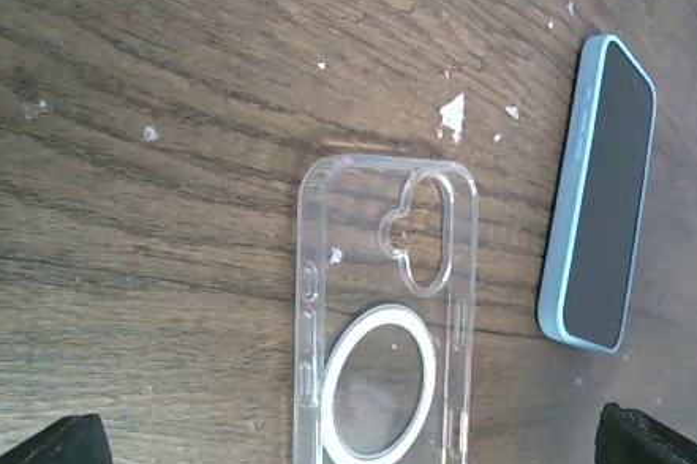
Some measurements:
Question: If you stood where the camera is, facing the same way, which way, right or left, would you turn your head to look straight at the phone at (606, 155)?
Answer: Right

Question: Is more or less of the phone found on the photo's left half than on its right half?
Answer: Less

